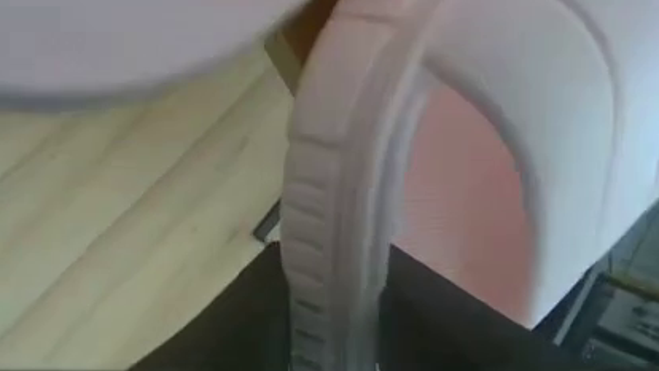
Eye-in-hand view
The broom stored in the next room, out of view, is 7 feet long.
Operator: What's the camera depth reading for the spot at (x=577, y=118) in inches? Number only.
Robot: 4.2
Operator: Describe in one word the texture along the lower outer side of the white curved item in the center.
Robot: ridged
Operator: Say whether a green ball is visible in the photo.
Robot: no
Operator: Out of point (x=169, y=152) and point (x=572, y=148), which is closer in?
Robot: point (x=572, y=148)
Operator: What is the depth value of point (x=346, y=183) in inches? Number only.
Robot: 3.3
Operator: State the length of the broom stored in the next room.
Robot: 7 feet
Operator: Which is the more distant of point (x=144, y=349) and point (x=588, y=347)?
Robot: point (x=588, y=347)
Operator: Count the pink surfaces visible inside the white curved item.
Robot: one
